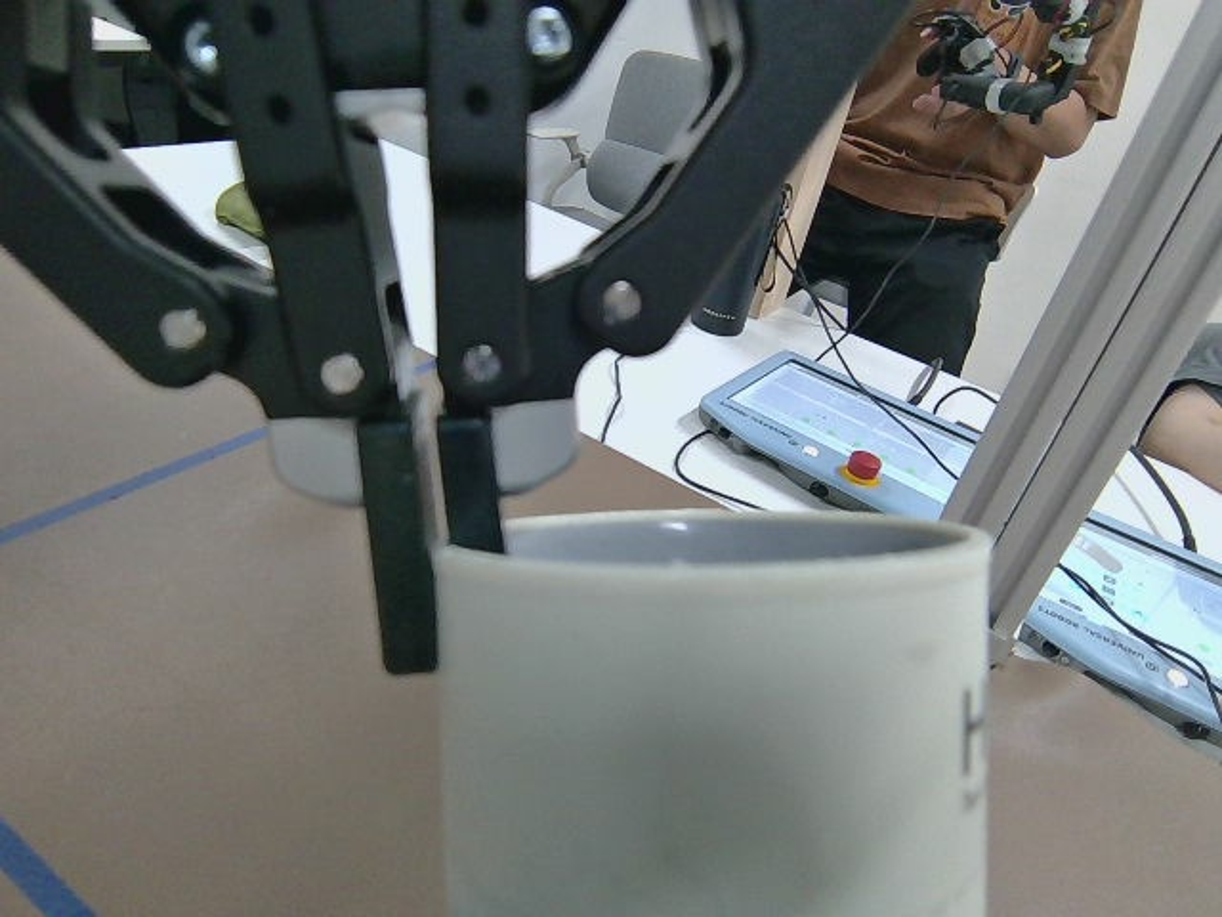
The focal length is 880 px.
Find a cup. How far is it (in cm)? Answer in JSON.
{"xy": [711, 711], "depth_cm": 9.1}
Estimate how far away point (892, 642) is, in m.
0.10
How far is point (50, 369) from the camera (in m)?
0.55
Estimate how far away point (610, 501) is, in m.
0.56
